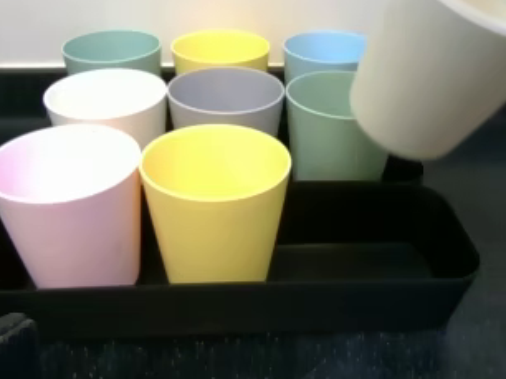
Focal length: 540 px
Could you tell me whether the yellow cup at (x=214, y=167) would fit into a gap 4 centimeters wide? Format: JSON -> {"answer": false}
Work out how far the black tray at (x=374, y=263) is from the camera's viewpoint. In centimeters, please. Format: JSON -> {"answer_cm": 33.5}
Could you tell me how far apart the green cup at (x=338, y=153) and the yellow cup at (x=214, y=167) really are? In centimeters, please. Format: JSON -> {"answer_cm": 7.8}
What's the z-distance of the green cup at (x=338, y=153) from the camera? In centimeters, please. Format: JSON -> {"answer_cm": 32.6}
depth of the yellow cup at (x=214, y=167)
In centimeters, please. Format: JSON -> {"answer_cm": 29.9}
